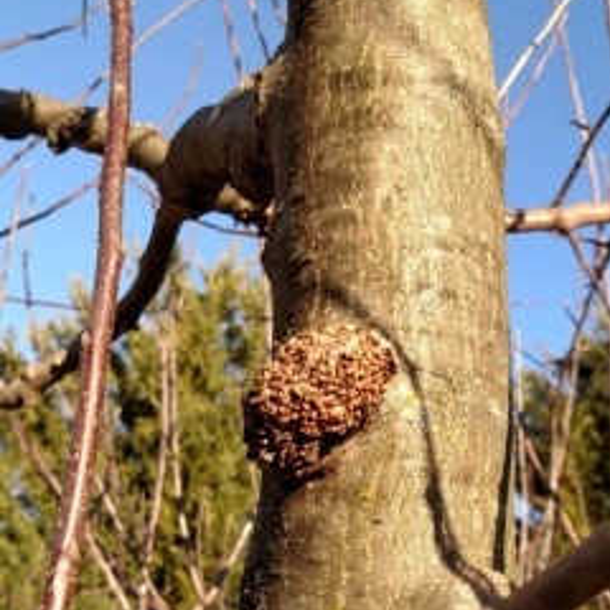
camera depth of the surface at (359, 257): 475 millimetres
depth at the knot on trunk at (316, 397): 462 millimetres
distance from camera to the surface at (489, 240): 487 millimetres
